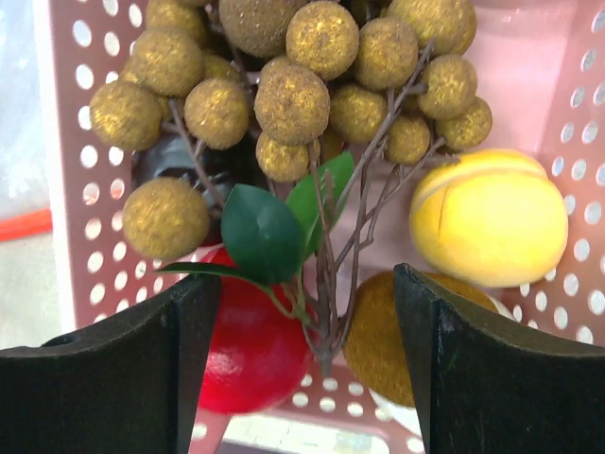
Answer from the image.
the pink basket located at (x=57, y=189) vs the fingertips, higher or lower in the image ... higher
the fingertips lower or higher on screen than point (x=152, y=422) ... higher
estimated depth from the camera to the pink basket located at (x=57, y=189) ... 135 mm
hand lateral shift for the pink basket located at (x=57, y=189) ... left: 91 mm
